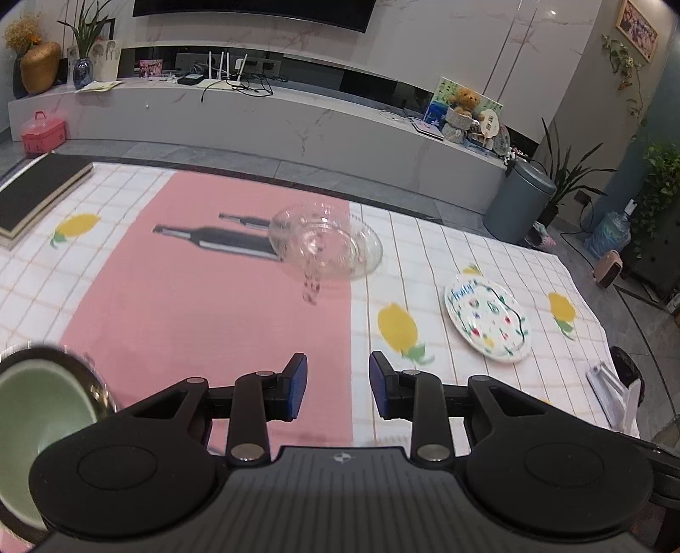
Question: depth of the pink cloth at (204, 306)
Report lengths in m.
Answer: 0.300 m

Question: How far away from the viewer does pixel (146, 83) sit in m?
Answer: 1.135 m

Question: Which one is closer to the lens, pixel (453, 149) or pixel (322, 351), in this image?
Answer: pixel (322, 351)

Question: What is the depth value of pixel (304, 130) in m?
Answer: 1.319 m

Question: How much farther from the viewer is pixel (600, 371) than pixel (170, 301) in m?
Answer: 0.074 m

Question: Could you estimate how far pixel (539, 76) is from the camera in m?
Answer: 1.217 m

